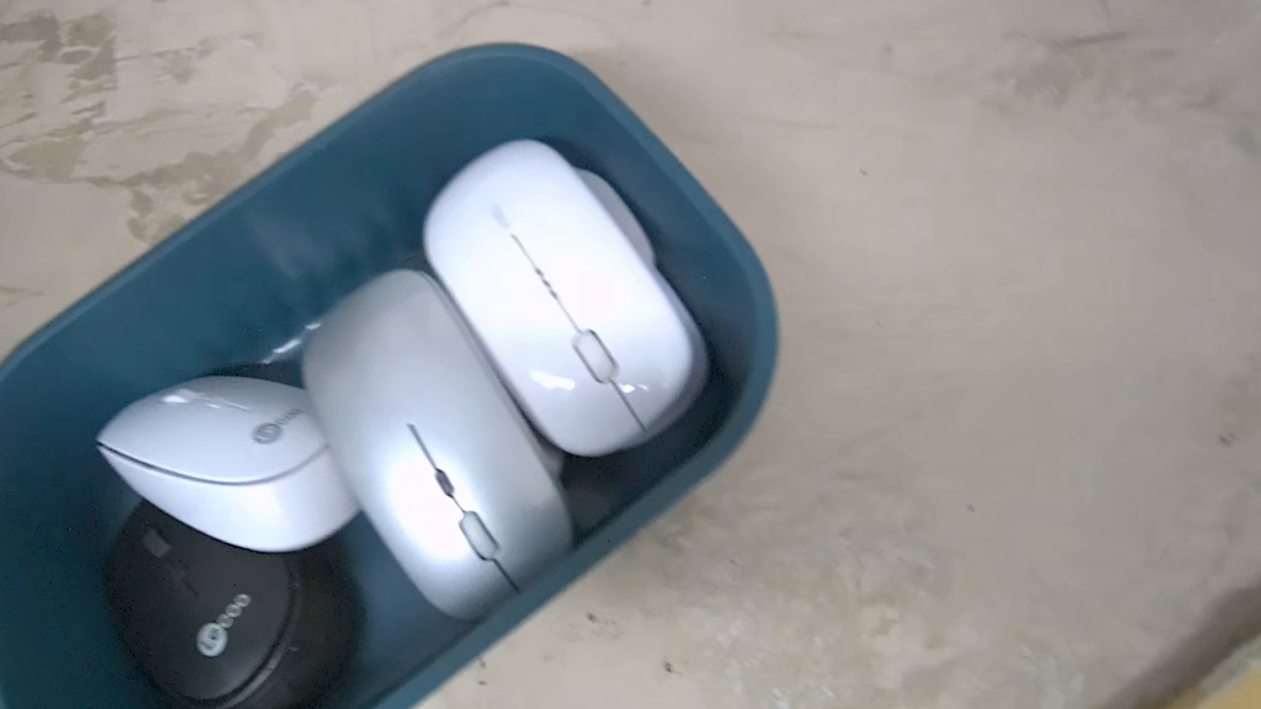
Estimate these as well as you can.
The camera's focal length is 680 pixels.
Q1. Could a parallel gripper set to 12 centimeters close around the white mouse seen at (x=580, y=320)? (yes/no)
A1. yes

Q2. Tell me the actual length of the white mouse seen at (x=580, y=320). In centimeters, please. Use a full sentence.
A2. The estimate for the length of the white mouse seen at (x=580, y=320) is 10.6 centimeters.

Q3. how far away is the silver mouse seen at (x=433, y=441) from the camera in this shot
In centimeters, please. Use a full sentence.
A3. In camera coordinates, the silver mouse seen at (x=433, y=441) has a depth of 21.1 centimeters.

